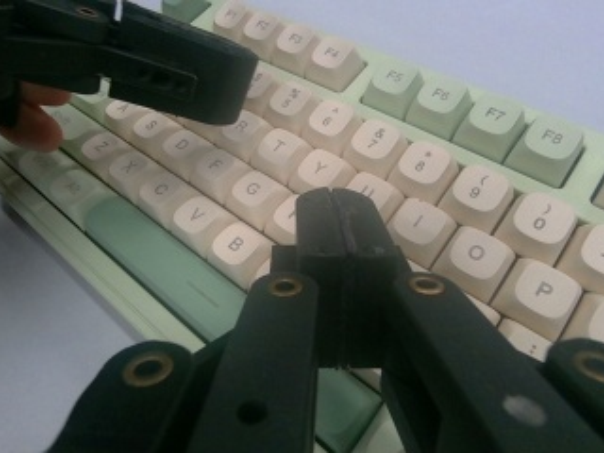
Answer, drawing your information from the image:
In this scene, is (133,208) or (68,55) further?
(133,208)

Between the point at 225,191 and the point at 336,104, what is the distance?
5.1 centimetres

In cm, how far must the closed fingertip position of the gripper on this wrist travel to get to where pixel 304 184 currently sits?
3.5

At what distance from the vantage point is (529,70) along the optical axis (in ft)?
0.653

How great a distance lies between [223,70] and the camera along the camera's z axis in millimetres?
119

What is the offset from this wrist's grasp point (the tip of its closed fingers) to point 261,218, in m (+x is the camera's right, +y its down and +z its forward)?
(-0.022, -0.009, 0.023)

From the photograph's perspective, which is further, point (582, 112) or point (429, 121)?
point (582, 112)

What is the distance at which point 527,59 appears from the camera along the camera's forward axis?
20.3 centimetres

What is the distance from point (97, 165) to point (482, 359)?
0.498ft

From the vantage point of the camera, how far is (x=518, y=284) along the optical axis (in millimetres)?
110

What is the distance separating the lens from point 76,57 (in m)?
0.102

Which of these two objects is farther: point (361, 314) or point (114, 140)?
point (114, 140)

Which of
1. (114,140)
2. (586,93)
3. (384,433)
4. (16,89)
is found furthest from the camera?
(586,93)

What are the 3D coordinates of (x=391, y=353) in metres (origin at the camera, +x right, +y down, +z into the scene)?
(0.017, 0.024, 0.077)

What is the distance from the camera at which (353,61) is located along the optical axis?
0.532 feet

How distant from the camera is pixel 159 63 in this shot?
11.1 cm

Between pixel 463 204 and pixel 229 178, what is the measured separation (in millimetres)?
78

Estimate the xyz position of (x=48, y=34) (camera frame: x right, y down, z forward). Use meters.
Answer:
(-0.061, -0.046, 0.098)

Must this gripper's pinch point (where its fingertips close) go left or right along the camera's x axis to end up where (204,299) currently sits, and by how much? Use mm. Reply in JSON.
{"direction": "left", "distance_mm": 38}

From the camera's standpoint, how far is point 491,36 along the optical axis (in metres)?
0.215

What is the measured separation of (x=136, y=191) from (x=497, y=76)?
17.4 cm

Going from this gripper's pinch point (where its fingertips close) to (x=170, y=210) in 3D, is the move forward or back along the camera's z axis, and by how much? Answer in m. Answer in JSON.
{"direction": "forward", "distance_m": 0.029}

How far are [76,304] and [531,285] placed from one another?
0.517ft

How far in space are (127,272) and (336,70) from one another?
0.107 m

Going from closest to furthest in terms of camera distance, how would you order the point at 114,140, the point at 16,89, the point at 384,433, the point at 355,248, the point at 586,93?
the point at 355,248, the point at 384,433, the point at 16,89, the point at 114,140, the point at 586,93

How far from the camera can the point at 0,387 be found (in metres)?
0.145

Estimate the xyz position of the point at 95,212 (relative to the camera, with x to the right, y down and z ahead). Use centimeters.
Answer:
(-7.4, -0.5, 14.7)
